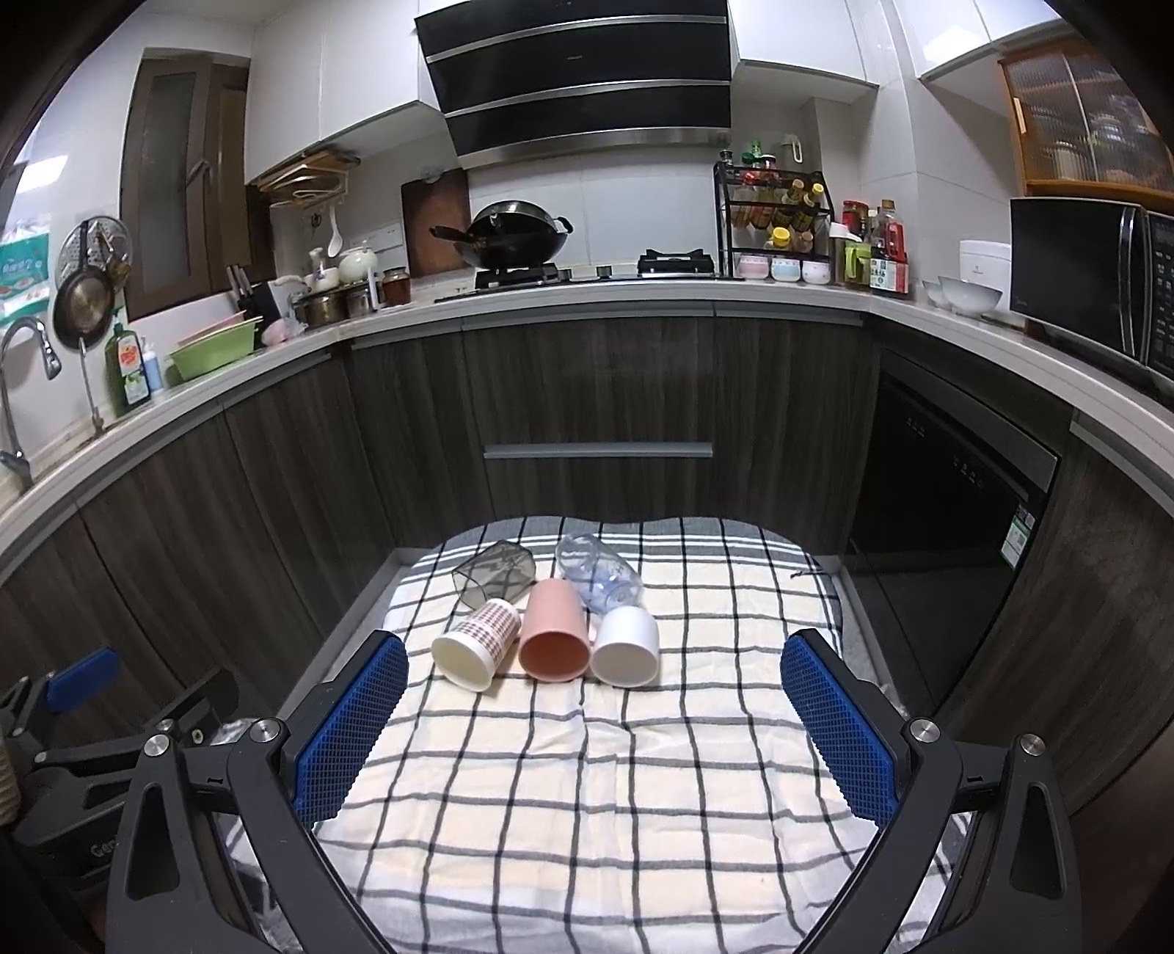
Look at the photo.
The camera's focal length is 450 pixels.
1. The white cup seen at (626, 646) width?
0.064m
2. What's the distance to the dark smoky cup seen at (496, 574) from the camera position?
0.557m
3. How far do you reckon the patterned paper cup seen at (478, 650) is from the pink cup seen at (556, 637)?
0.085m
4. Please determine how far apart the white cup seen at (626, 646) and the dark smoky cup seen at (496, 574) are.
0.216m
